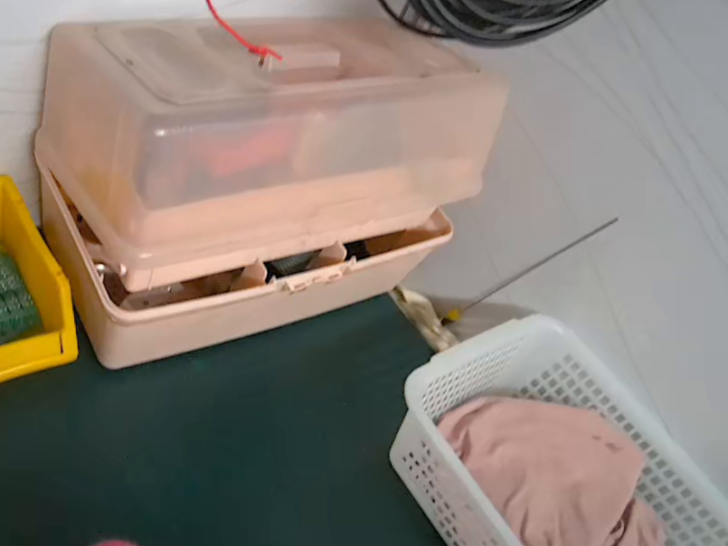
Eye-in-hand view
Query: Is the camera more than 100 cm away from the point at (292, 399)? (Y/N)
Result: N.
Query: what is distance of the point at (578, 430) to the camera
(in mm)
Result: 691 mm.
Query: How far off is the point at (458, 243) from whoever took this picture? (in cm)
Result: 79.2 cm.
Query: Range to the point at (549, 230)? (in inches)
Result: 28.6 in.
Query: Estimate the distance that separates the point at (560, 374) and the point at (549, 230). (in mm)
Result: 142 mm.
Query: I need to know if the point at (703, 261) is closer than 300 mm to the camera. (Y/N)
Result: N.
